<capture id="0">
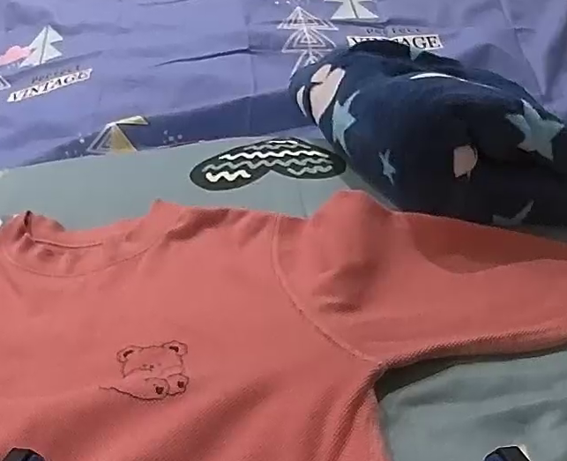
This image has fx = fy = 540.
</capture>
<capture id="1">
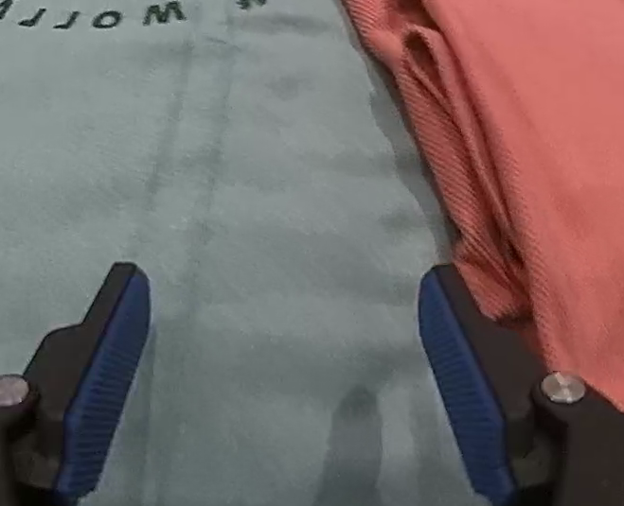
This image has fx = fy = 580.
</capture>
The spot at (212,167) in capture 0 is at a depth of fifty-one centimetres.
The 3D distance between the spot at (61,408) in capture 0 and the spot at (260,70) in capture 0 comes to sixty-five centimetres.
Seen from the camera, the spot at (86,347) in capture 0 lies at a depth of thirty-one centimetres.
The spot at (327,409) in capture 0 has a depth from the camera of twenty-six centimetres.
